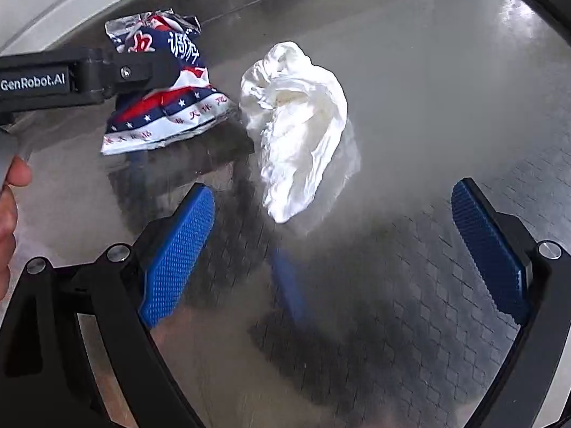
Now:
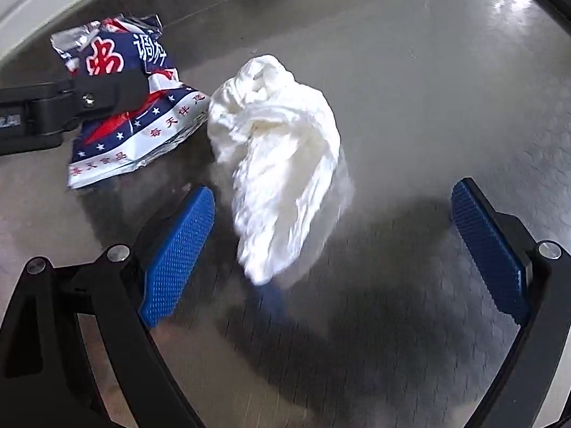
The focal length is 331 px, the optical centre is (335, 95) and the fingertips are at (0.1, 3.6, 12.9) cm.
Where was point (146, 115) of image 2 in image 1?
[172, 106]
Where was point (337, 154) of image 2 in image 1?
[345, 119]
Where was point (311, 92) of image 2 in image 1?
[324, 72]
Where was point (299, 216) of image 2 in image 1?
[313, 166]
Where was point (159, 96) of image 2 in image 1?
[186, 91]
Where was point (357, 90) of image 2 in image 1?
[365, 89]
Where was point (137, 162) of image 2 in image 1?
[163, 142]
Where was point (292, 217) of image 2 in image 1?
[308, 167]
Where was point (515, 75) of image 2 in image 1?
[512, 78]
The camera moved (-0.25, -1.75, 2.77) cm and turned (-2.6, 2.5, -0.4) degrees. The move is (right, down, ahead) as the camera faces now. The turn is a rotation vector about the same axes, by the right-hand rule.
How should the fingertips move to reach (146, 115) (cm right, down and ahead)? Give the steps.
Same point in image 1: (172, 106)
Lens distortion: too large to triangulate
Depth ≈ 13.7 cm
Right of the camera ≈ -8.9 cm
Down from the camera ≈ 0.9 cm
From the fingertips = (right, down, depth) - fingertips = (-8.9, 0.9, 13.7) - (0.1, 3.6, 12.9) = (-9.0, -2.7, 0.8) cm
Between the fingers? no
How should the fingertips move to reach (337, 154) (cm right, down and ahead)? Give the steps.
Same point in image 1: (345, 119)
Lens distortion: small
Without the rotation = (345, 119) rotated by (2.6, -2.5, 0.4) degrees = (330, 104)
Shift in y = 104 - 154 = -50 px
Pixels from centre = 104 - 95 = 9 px
Depth = (focal length · move down - pixels from centre · move ahead) / shift = (331 · (-1.75) - 9 · 2.77) / (-50) = (-579.25 - 24.93) / (-50) = -604.18 / (-50) = 12.1 cm
Right of the camera = (x - centre x) · depth / focal length = (337 - 335) · 12.1 / 331 = 0.1 cm
Down from the camera = (y - centre y) · depth / focal length = (154 - 95) · 12.1 / 331 = 2.2 cm
From the fingertips = (right, down, depth) - fingertips = (0.1, 2.2, 12.1) - (0.1, 3.6, 12.9) = (0.0, -1.4, -0.8) cm
Between the fingers? maybe
